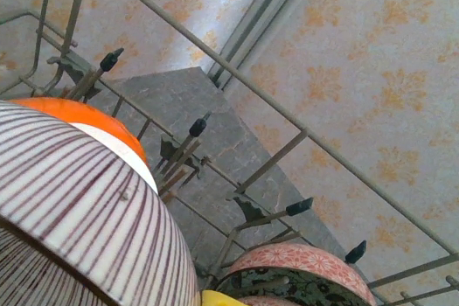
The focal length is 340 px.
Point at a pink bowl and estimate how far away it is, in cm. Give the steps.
Pixel: (280, 255)
Endpoints: (245, 253), (364, 283)
Apparent size = √((364 - 245)² + (283 - 253)²) = 123 px
True size ≈ 7.7 cm
Distance = focal length · true size / apparent size = 340 · 7.7 / 123 = 21.3 cm
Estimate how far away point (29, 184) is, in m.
0.051
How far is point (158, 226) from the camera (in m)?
0.070
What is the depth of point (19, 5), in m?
0.267
